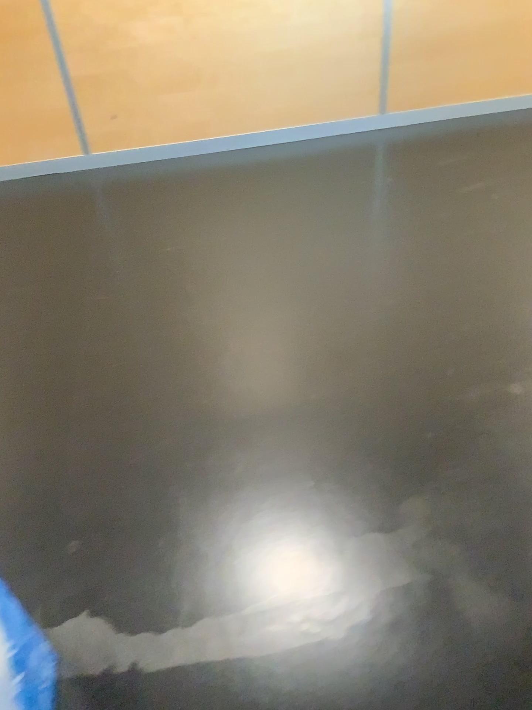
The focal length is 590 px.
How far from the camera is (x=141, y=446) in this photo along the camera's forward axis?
1717 millimetres

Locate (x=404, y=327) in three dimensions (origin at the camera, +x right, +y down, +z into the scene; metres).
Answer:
(0.48, -0.07, 2.04)

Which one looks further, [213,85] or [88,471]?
[213,85]

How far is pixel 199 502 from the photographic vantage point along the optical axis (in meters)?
1.56

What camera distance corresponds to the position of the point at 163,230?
2.67m

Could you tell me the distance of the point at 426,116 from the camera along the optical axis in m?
3.32

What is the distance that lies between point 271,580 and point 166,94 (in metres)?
2.55

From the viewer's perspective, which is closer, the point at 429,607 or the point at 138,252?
the point at 429,607

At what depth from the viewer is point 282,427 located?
5.69 ft

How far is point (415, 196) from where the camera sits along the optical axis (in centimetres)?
273

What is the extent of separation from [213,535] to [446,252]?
1.50m

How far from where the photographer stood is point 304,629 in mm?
1291

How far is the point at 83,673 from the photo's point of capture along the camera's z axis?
1260 millimetres

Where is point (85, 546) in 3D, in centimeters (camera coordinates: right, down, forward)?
(-45, 50, 148)

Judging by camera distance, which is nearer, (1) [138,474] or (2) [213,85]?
(1) [138,474]

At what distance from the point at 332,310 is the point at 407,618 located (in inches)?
43.9

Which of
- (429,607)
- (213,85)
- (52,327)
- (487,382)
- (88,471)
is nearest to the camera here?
(429,607)

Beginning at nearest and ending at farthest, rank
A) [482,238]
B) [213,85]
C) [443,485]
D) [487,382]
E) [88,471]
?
[443,485] < [88,471] < [487,382] < [482,238] < [213,85]

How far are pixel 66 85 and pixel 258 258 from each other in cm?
145

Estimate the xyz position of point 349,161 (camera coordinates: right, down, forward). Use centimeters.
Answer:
(45, -98, 310)

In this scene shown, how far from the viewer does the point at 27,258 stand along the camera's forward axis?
2.57 m

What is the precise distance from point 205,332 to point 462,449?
950 millimetres

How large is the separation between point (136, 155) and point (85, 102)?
0.36 m
